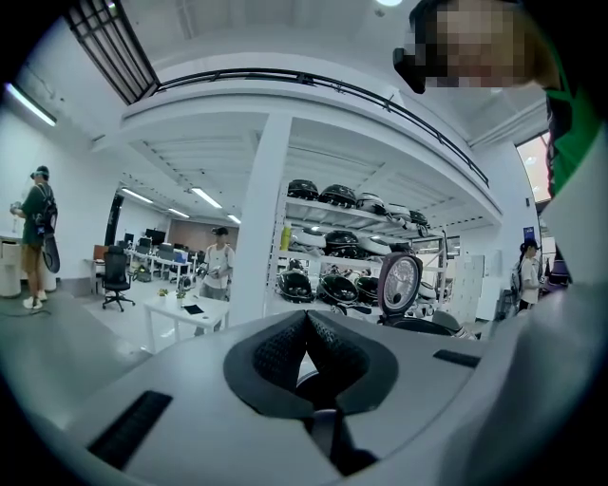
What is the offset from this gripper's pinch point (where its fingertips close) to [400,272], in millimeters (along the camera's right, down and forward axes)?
(408, 76, 433)

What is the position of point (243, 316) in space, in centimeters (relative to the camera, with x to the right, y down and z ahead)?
(-41.3, 51.0, 88.7)

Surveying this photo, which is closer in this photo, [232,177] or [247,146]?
[247,146]

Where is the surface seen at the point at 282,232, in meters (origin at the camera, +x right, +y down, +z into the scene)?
(-0.164, -0.086, 1.110)

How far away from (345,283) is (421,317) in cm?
90.3

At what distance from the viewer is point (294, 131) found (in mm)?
1249

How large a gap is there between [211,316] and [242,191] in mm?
3139

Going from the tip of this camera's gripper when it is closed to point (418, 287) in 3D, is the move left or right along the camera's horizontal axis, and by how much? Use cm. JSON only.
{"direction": "right", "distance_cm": 54.6}

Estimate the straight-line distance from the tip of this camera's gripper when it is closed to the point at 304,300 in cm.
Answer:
117.5

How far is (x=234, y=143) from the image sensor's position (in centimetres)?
175.5

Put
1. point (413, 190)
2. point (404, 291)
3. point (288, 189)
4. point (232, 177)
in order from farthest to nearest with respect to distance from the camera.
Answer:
point (232, 177)
point (413, 190)
point (288, 189)
point (404, 291)

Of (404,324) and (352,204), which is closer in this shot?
(404,324)

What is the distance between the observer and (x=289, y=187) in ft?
3.707

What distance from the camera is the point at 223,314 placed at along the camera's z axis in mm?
1270

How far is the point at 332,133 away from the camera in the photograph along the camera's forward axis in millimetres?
1223

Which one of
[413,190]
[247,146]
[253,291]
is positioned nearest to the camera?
[253,291]

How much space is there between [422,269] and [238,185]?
142.51 inches

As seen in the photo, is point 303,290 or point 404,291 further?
point 303,290

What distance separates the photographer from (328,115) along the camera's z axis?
111.4 cm

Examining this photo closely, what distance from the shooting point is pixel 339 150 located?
5.835 feet

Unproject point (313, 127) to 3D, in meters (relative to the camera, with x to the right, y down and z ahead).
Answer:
(0.102, -1.129, 1.179)

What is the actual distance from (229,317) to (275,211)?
0.839 metres

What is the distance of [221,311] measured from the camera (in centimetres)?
129.5

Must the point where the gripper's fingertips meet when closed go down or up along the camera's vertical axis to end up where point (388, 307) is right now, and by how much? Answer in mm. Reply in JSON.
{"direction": "down", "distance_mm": 215}

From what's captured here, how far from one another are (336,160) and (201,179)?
3047mm

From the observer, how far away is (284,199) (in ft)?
3.591

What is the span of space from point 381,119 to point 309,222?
4.792 feet
